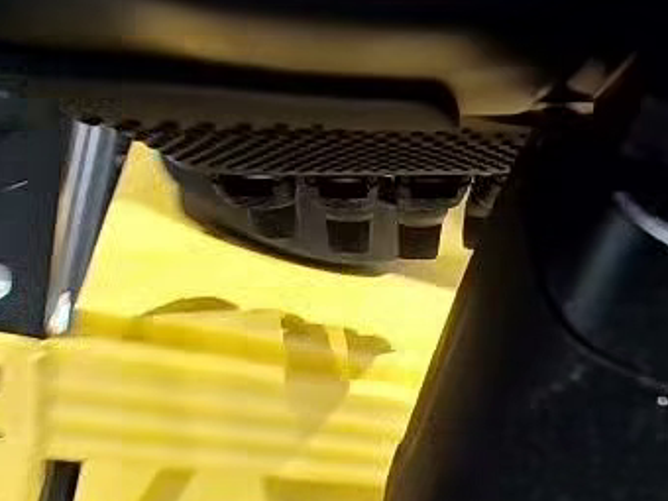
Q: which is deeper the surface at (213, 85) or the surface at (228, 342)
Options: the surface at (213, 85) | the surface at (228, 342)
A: the surface at (228, 342)
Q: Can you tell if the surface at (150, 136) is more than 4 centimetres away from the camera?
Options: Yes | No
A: Yes
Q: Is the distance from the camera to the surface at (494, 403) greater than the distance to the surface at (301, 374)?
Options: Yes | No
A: No
